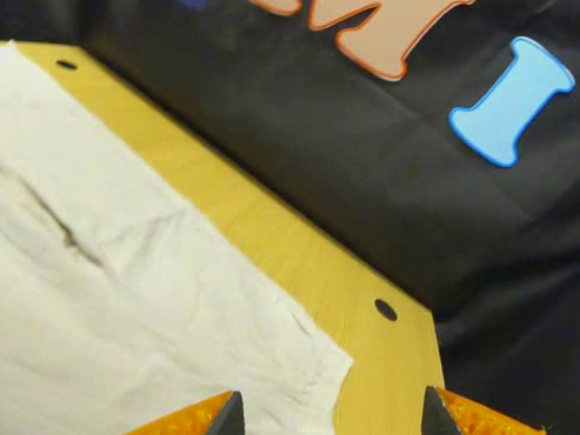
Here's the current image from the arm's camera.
How far away does the tabletop at [385, 309] sit from the point where this was shot?
Options: 11.3 centimeters | 66.8 centimeters | 20.5 centimeters | 37.0 centimeters

66.8 centimeters

Depth of the trousers at [50, 273] from the viewer?
Options: 108.3 centimeters | 27.3 centimeters | 54.4 centimeters | 13.7 centimeters

27.3 centimeters

Estimate the distance that separates the tabletop at [385, 309] and the trousers at [50, 273].
Options: 56.9 centimeters | 89.5 centimeters

56.9 centimeters

